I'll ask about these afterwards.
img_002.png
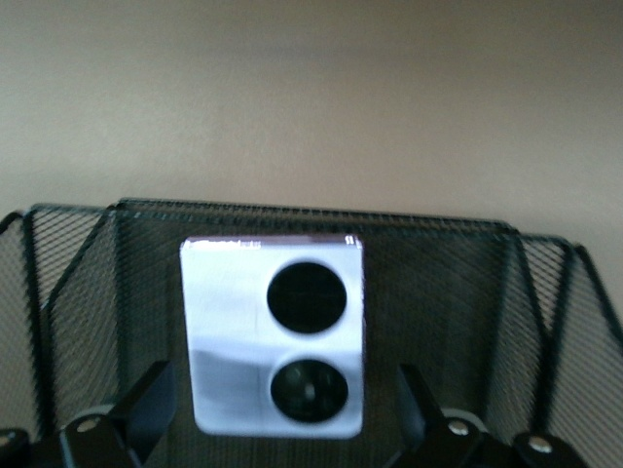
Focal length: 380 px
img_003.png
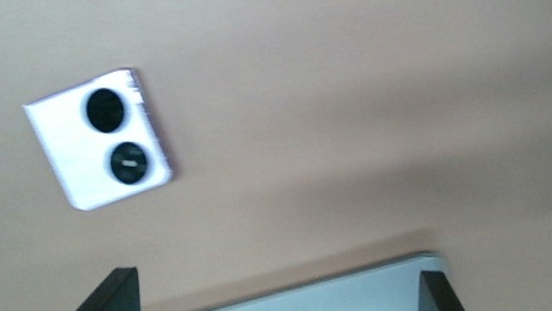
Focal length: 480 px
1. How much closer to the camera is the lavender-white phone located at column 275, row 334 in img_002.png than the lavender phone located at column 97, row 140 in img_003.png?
0.186 m
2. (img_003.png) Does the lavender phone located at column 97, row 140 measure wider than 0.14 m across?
no
